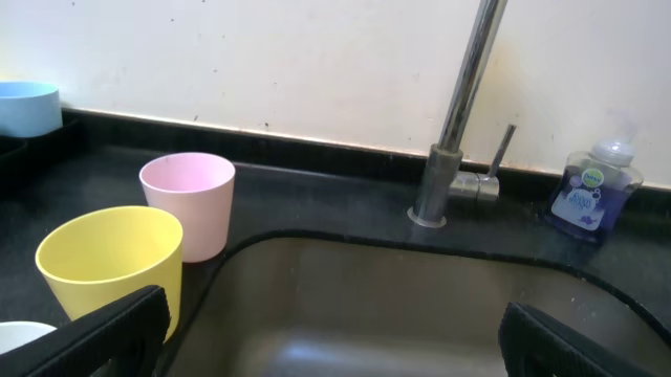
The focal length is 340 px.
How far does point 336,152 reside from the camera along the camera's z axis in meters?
0.438

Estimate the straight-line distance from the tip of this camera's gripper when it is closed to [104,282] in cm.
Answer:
14.2

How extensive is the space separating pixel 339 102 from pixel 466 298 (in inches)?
10.44

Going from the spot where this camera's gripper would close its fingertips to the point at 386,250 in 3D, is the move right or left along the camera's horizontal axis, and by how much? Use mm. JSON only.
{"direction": "right", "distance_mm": 49}

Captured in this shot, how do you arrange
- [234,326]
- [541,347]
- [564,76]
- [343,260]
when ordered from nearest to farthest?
[541,347], [234,326], [343,260], [564,76]

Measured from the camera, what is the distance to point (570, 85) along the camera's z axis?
401 millimetres

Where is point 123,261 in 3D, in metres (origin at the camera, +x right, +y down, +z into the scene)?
(-0.149, 0.048, 0.239)

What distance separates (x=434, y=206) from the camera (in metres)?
0.367

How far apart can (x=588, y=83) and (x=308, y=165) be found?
35.0 centimetres

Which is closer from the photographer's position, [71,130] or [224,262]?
[224,262]

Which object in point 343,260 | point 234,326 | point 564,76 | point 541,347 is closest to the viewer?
point 541,347

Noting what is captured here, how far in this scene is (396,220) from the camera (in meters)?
0.375

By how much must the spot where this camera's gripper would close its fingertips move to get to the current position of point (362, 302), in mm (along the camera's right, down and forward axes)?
(22, 63, 190)

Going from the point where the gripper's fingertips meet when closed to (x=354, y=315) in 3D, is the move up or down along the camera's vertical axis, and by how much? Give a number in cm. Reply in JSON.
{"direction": "down", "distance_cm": 7.0}

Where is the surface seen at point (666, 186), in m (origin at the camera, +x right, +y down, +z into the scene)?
(0.442, -0.008, 0.454)

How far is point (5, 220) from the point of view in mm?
316

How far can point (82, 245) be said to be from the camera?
0.219 metres

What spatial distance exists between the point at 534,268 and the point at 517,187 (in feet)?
0.451

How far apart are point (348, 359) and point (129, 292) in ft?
0.492

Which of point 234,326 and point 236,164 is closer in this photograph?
point 234,326

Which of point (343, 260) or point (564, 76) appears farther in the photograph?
point (564, 76)

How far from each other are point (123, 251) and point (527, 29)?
1.467ft

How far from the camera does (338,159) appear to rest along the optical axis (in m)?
0.442

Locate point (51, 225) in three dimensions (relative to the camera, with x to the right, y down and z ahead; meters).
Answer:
(-0.267, 0.031, 0.319)

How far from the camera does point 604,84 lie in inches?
15.72

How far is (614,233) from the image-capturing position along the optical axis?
1.311ft

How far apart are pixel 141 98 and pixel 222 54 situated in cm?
12.6
